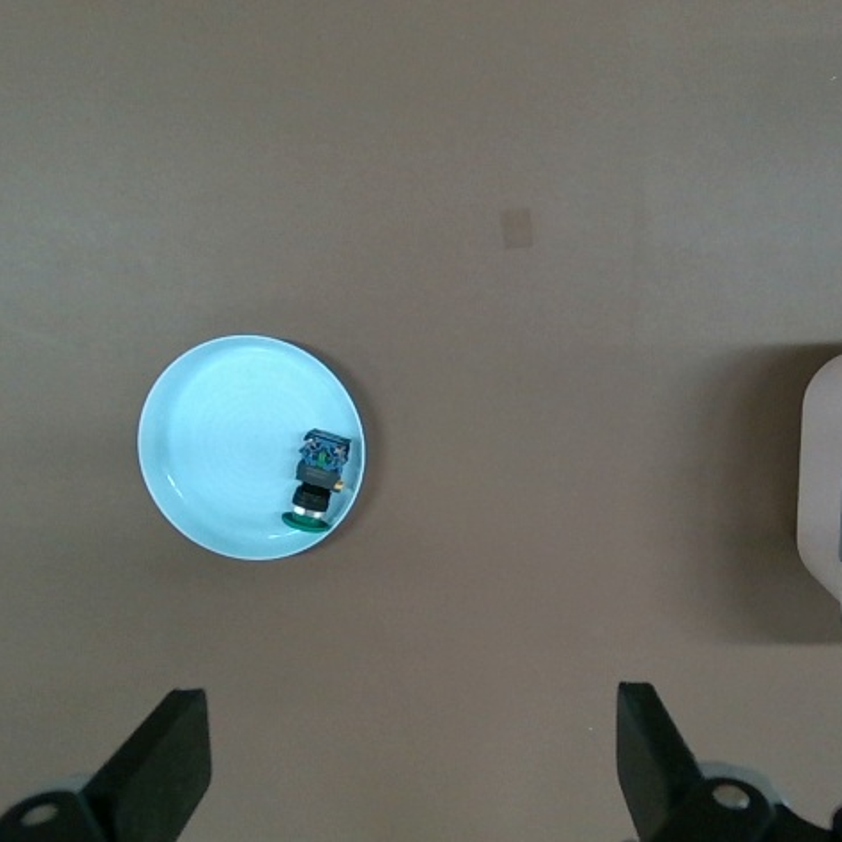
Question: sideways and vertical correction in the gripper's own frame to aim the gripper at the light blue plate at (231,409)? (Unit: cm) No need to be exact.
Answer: 18cm to the left; 5cm up.

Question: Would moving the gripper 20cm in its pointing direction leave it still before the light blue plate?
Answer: Yes.

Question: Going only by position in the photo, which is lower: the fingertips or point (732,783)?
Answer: Point (732,783).

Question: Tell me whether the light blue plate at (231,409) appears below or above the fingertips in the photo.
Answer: Above.

